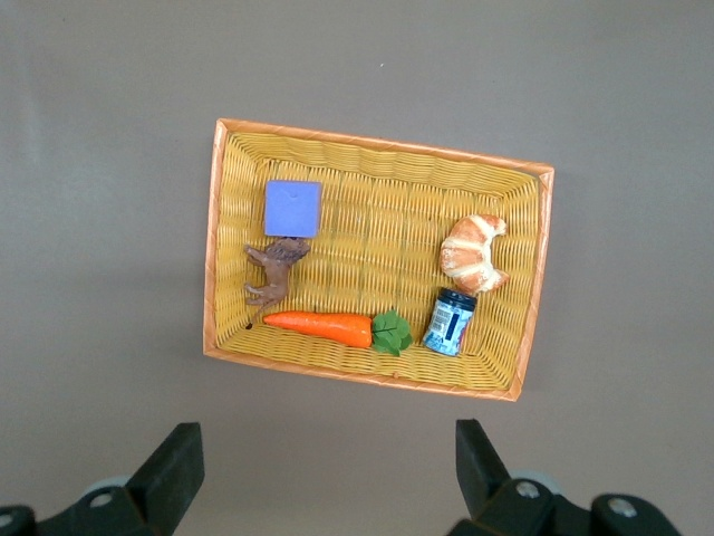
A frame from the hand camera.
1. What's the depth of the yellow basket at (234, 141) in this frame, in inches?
19.5 inches
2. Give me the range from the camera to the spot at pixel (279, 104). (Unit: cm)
54.5 centimeters
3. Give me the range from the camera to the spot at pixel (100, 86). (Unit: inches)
21.5 inches
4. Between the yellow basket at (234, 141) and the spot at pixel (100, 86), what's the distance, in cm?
21.2 centimeters
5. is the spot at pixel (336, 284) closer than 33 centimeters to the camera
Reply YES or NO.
NO
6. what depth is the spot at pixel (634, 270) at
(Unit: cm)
56.2 centimeters
